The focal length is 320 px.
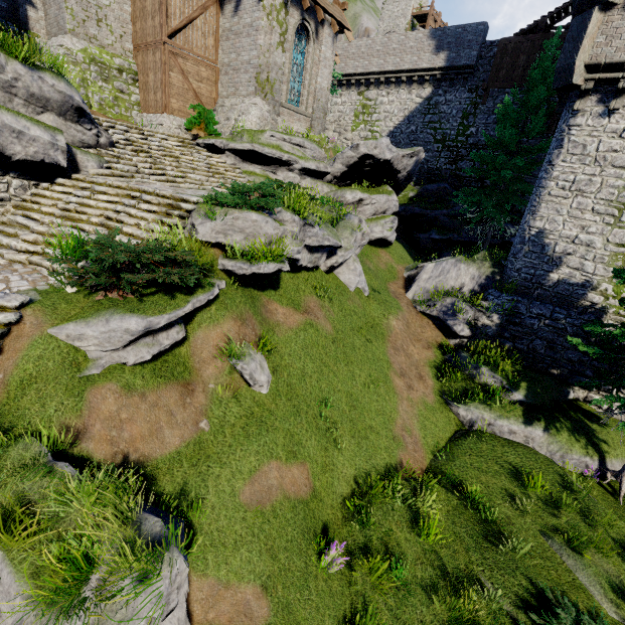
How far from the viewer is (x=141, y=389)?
620 cm

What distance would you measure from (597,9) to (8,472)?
741 inches

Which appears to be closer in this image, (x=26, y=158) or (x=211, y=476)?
(x=211, y=476)

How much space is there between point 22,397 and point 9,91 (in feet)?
28.8

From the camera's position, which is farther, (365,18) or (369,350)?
(365,18)

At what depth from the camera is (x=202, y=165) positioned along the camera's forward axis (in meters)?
14.5

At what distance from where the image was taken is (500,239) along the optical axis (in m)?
23.5

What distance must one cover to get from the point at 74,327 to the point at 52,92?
8073 mm

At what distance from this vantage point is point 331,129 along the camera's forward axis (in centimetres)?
3178

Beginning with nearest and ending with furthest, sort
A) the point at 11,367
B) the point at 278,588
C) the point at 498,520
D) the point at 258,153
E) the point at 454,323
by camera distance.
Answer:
the point at 11,367
the point at 278,588
the point at 498,520
the point at 454,323
the point at 258,153

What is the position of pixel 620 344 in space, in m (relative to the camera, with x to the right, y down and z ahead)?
(11.28, 1.18, 11.86)

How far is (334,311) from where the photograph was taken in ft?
38.0

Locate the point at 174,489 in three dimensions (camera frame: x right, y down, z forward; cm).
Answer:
(-254, 326, 591)

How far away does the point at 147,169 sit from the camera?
12164 millimetres

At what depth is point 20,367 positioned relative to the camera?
544 cm

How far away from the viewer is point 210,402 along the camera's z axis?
7.18 m

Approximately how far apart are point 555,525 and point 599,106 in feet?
44.4

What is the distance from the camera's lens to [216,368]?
7580 mm

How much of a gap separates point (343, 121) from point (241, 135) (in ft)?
64.8

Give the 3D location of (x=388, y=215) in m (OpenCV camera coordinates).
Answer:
(4.43, -5.60, 18.70)

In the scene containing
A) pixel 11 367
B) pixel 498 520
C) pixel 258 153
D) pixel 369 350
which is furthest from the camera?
pixel 258 153

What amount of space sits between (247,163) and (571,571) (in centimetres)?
1865

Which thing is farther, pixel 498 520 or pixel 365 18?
pixel 365 18
